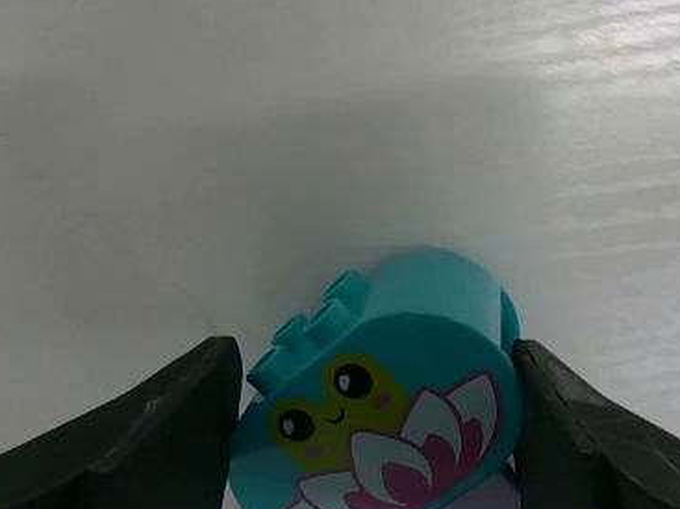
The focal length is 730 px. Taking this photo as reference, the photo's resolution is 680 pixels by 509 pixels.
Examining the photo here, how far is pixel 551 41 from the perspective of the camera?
0.138 m

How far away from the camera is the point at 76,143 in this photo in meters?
0.157

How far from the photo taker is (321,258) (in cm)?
15.8

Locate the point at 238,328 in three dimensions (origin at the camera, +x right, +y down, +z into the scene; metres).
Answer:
(-0.023, 0.017, 0.166)

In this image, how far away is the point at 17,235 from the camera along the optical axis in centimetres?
16.5

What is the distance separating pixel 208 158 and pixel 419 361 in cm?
6.4

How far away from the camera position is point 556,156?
145mm

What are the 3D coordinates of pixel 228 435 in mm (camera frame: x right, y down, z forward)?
(-21, 34, 137)

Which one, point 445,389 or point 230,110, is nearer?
point 445,389

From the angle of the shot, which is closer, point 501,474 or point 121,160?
point 501,474

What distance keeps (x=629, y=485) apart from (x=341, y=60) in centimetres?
10.1

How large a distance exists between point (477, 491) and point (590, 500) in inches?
2.11

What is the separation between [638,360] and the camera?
157 mm

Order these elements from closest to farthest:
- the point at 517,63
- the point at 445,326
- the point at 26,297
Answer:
the point at 445,326, the point at 517,63, the point at 26,297

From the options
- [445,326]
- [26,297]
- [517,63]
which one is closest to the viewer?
[445,326]

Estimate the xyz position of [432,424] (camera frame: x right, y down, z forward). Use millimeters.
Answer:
(16, 30, 126)

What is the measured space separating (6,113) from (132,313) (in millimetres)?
50

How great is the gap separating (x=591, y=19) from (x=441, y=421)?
0.266ft

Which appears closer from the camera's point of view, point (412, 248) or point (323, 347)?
point (323, 347)

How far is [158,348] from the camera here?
17.0 centimetres

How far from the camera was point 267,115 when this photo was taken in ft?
0.492

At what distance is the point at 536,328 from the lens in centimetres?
15.8

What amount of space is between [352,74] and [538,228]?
5.0 cm
